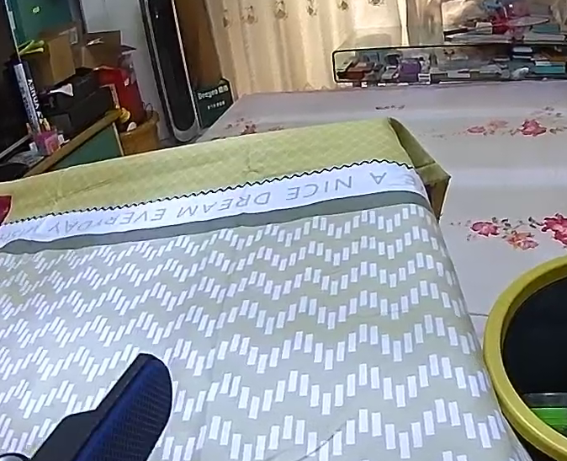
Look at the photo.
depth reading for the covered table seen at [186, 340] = 352 mm.
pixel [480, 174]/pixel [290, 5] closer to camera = Pixel [480, 174].
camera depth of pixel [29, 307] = 423 mm.
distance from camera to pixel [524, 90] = 2124 mm.
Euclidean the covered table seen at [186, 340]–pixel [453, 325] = 181 mm.
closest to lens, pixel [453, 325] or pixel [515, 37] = Pixel [453, 325].
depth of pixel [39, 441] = 291 mm.
